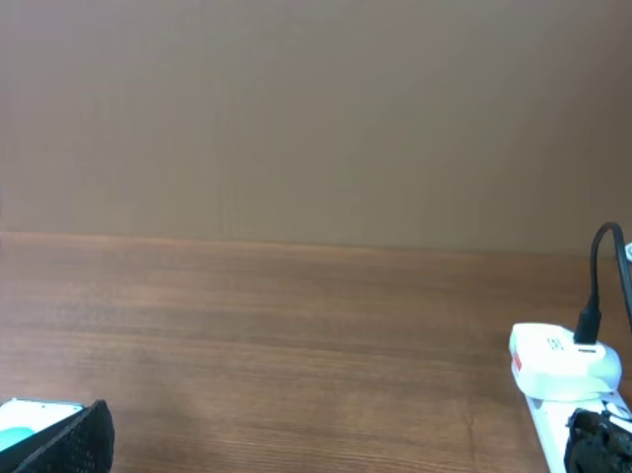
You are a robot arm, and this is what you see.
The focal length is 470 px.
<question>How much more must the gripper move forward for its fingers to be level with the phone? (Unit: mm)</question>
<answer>186</answer>
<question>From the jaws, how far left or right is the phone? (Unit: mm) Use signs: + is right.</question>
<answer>-233</answer>
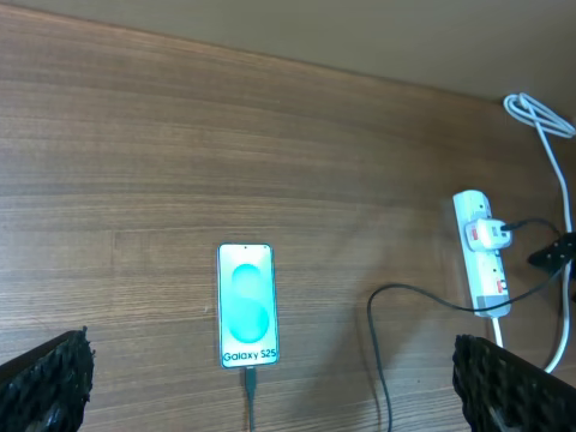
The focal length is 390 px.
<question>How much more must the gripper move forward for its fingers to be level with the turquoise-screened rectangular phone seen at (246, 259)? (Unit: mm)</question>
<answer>343</answer>
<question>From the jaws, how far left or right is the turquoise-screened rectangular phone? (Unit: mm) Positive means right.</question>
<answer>-43</answer>
